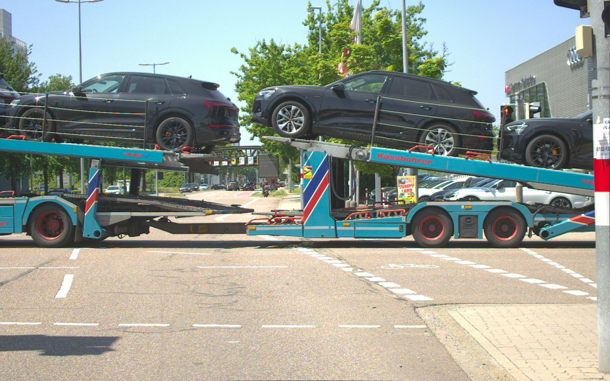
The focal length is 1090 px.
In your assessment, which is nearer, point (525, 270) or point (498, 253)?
point (525, 270)

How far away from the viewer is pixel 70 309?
1178cm

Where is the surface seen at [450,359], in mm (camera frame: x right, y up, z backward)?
(1195, -1391, -8792)

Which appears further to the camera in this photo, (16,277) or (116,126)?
(116,126)

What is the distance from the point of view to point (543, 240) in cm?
2029

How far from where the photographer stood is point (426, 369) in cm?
834

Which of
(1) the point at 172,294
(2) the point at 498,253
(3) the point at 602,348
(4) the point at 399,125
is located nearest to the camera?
(3) the point at 602,348

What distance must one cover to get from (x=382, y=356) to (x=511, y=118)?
40.5 ft

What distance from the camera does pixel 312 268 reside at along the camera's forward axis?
16.7 m

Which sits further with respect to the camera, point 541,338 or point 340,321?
point 340,321

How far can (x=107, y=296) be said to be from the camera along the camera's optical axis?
13.0 meters

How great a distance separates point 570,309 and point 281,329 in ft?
11.0

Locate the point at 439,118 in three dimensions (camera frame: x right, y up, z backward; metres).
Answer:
(2.61, 1.29, -20.79)

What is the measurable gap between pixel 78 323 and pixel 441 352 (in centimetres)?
375

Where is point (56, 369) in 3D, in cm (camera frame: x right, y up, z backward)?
(-186, -137, -824)

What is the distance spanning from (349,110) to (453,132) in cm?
203

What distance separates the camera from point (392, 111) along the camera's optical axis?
2093cm

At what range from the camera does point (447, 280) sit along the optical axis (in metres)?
14.7

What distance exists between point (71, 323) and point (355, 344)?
296 cm

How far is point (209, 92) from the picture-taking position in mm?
21591

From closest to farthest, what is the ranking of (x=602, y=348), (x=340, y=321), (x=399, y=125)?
(x=602, y=348), (x=340, y=321), (x=399, y=125)

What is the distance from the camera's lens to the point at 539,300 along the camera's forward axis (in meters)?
12.6

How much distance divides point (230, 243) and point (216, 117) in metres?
2.66
